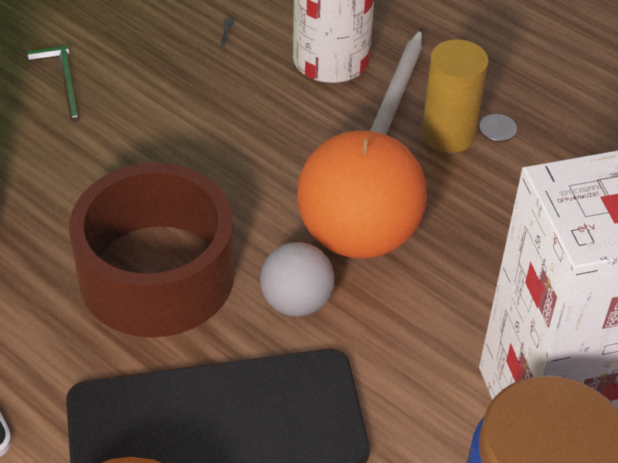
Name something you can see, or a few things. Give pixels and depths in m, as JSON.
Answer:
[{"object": "hex key", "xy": [66, 76], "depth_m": 0.860}, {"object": "pen", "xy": [398, 85], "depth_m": 0.854}]

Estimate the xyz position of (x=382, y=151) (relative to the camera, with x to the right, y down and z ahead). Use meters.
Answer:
(0.042, -0.046, 0.730)

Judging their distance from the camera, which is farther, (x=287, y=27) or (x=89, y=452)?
(x=287, y=27)

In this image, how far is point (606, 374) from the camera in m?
0.631

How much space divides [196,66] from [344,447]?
322 mm

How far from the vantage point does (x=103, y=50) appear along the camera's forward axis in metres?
0.887

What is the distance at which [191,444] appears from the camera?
0.672m

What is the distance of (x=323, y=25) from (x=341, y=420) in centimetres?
27.6

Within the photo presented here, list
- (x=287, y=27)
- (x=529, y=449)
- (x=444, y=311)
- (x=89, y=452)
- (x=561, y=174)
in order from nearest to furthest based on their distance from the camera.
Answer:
(x=529, y=449)
(x=561, y=174)
(x=89, y=452)
(x=444, y=311)
(x=287, y=27)

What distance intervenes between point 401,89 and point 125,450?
32.2cm

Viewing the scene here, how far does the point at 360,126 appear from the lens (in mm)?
843

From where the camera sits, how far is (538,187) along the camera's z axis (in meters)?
0.584

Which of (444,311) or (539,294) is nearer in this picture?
(539,294)

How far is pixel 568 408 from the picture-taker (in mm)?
560

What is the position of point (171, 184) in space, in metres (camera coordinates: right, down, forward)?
(-0.081, -0.028, 0.751)

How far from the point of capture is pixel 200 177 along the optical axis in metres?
0.744

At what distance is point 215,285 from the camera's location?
2.361ft

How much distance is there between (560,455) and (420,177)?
0.238 metres
